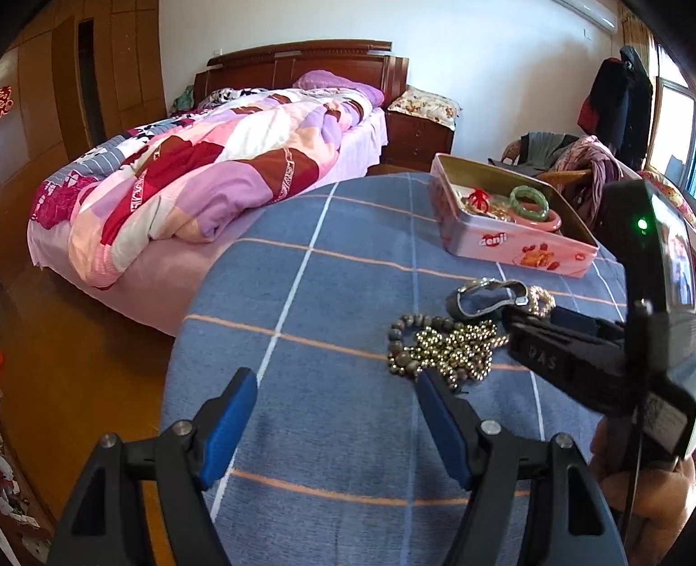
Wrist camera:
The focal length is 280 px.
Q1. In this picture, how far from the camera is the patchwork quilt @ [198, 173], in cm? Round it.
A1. 48 centimeters

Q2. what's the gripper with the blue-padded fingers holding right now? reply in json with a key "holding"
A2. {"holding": null}

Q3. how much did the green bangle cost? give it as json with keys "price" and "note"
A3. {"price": null, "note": "can't tell the price from a photo"}

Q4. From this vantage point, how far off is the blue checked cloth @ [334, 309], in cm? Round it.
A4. 19 centimeters

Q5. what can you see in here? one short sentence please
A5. there's a bed with colorful bedding, a nightstand, a chair with clothes on it, and a blue-covered table with a pink box, beads, and a second black gripper held by a hand.

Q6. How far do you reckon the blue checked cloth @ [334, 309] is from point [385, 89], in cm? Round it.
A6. 219 centimeters

